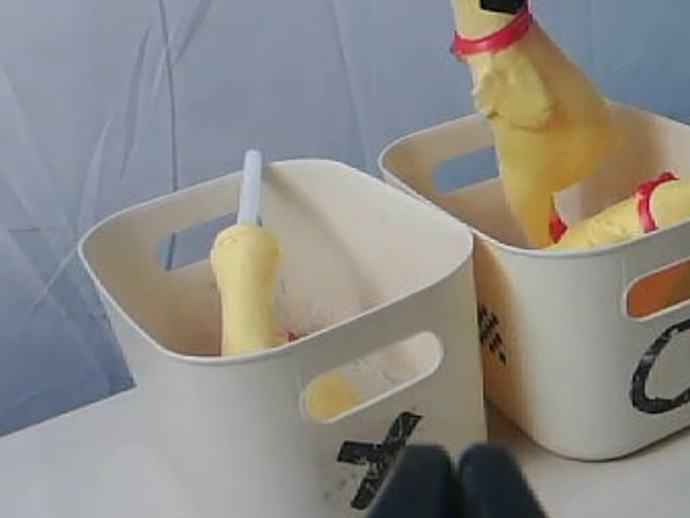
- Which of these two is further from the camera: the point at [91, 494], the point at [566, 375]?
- the point at [91, 494]
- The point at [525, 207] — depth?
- 61.3 centimetres
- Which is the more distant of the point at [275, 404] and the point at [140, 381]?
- the point at [140, 381]
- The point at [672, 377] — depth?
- 56.0 centimetres
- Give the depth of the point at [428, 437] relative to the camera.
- 54.1 centimetres
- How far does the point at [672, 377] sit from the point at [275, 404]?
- 23.1 centimetres
